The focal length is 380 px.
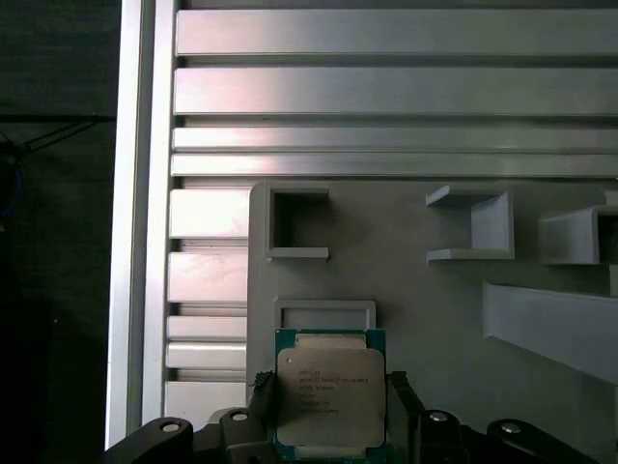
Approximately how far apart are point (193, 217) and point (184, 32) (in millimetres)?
122

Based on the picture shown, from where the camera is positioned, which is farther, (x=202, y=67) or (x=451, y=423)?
(x=202, y=67)

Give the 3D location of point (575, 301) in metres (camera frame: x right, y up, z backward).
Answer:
(0.106, -0.026, -0.149)

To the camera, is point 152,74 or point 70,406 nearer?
point 152,74

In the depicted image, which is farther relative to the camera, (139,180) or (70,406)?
(70,406)

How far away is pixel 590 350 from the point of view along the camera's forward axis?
0.142m

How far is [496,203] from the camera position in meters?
0.201

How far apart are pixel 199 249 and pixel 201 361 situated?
69mm

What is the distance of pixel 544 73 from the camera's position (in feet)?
0.794

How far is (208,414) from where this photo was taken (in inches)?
9.15

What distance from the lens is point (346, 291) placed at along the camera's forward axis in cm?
22.9

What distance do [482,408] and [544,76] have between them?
209 mm

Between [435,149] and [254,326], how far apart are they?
0.514 feet

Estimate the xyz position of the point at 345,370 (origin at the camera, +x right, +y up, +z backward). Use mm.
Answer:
(15, -53, -150)

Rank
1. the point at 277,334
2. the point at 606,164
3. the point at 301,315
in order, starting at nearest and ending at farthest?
the point at 277,334
the point at 301,315
the point at 606,164

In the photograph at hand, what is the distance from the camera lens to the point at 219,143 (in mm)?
245

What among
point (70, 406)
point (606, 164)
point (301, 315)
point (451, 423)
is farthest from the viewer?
point (70, 406)

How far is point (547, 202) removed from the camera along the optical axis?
23.2cm

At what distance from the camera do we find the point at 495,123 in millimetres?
243

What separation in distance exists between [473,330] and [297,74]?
0.192 metres

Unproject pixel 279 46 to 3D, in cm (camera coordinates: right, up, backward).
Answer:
(-1.8, 12.2, -24.7)

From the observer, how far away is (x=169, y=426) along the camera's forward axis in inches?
4.25

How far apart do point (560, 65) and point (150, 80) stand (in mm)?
268
